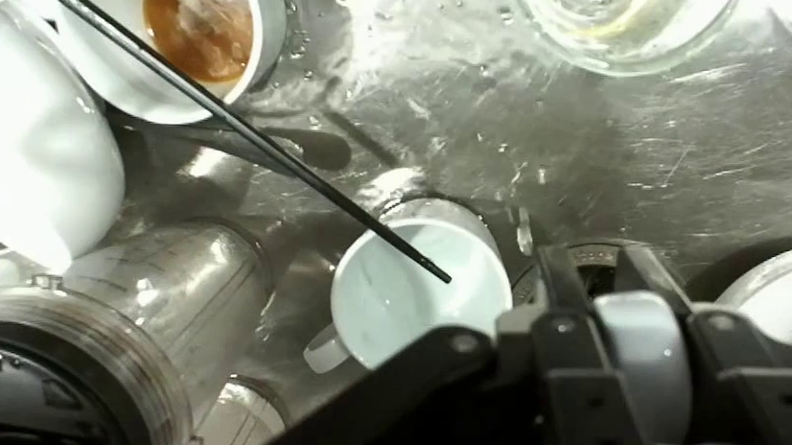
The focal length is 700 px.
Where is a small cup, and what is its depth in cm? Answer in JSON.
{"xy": [391, 302], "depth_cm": 34.1}
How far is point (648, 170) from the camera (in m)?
0.386
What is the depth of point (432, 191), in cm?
39.5
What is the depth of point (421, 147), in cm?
38.7
